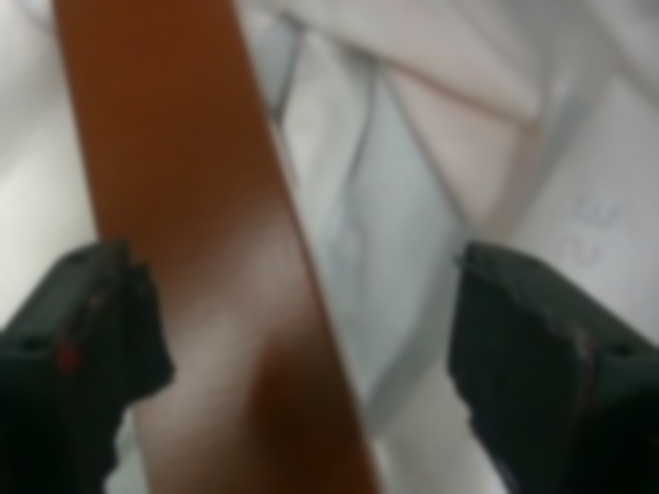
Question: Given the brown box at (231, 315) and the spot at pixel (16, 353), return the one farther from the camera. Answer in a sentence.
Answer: The brown box at (231, 315) is the more distant one.

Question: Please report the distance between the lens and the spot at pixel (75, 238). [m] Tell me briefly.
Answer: Somewhere near 0.216 m.

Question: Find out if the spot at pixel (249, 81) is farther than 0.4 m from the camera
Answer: No

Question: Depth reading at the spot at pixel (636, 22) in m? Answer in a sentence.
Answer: I'd estimate 0.156 m.

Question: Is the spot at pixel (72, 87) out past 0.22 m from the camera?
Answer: No

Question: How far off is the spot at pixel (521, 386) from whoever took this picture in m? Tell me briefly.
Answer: Looks like 0.085 m.

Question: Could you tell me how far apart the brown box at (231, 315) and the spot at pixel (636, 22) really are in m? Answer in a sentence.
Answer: My estimate is 0.112 m.

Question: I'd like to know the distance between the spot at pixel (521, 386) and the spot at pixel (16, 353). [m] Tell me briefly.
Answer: Around 0.062 m.

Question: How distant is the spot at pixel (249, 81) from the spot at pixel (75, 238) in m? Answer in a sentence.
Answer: I get 0.098 m.

